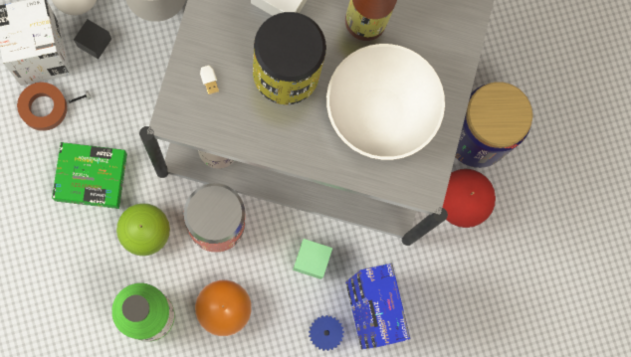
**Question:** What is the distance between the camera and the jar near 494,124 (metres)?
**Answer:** 1.36 m

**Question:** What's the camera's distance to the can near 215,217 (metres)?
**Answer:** 1.34 m

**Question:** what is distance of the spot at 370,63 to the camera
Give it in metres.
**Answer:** 1.22 m

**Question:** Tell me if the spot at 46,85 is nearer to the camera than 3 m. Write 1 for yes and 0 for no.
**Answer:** 1

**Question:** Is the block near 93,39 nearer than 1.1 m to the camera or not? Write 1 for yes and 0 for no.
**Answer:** 0

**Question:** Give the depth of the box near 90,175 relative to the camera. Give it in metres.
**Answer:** 1.42 m

